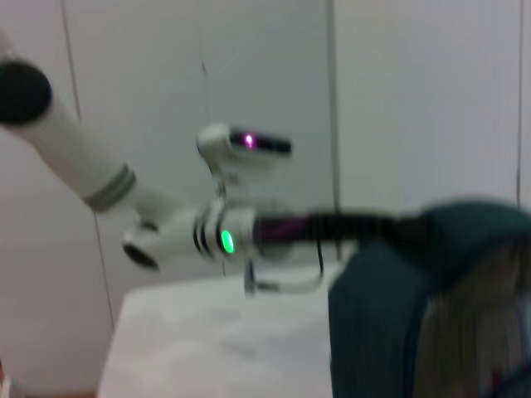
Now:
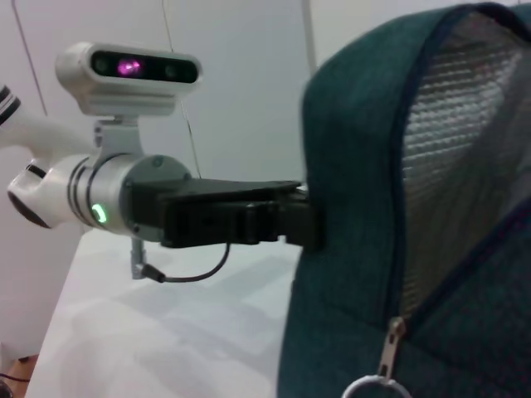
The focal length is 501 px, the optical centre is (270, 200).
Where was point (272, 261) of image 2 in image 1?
[298, 349]
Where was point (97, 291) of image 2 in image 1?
[147, 359]
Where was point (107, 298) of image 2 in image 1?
[156, 366]
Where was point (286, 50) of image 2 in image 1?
[316, 146]
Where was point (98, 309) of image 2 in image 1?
[149, 376]
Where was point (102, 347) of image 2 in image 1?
out of view
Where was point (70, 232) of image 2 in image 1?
[96, 290]
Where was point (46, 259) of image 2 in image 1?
[70, 313]
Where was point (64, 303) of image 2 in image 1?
[119, 366]
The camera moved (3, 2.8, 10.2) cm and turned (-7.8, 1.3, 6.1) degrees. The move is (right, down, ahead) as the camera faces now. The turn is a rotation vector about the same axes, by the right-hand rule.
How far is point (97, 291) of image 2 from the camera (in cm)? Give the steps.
Match in image 1: (147, 359)
Lens distortion: small
With the camera's turn undone = (147, 359) rotated by (7.8, -1.3, -6.1) degrees = (153, 300)
Parallax in x = 153 - 97 = 56 px
Pixels from centre = 153 - 270 = -117 px
Depth = (focal length * move right - pixels from centre * move ahead) / parallax = (501 * 3 - (-117) * 10.2) / 56 = (1503 - (-1193.4)) / 56 = 2696.4 / 56 = 48.1 cm
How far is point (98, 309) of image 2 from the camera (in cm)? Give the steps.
Match in image 1: (149, 376)
Lens distortion: small
With the camera's turn undone = (149, 376) rotated by (7.8, -1.3, -6.1) degrees = (157, 315)
Parallax in x = 157 - 98 = 59 px
Pixels from centre = 157 - 270 = -113 px
Depth = (focal length * move right - pixels from centre * move ahead) / parallax = (501 * 3 - (-113) * 10.2) / 59 = (1503 - (-1152.6)) / 59 = 2655.6 / 59 = 45.0 cm
